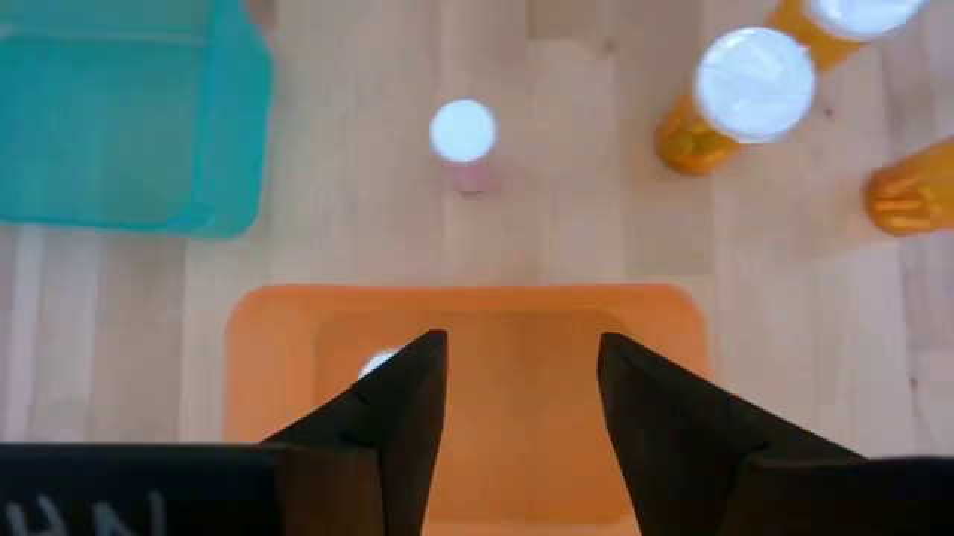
Query: left/right distance from the fingertips to the bottle at 910,192
Roughly is fine. Tell me briefly.
Result: Estimate: 20 cm to the right.
Query: How far the fingers are from the orange bin at 528,478? Roughly is fine. Answer in a sentence.
Result: It's 16 cm.
Query: In the camera's picture, would you move the gripper up or down to point at the bottle at 910,192? Tell me briefly.
Result: Up, in its own frame.
Query: What three-part shift, in the hand's frame, reaches the round white cap at 465,124? Roughly is fine. Answer in a sentence.
Result: The fingertips need to go 2 cm to the left, 5 cm up and 11 cm forward.
Query: Along the line the hand is pointing, how far ahead of the fingertips does the bottle at 910,192 lie? Roughly is fine. Tell me briefly.
Result: 13 cm in the pointing direction.
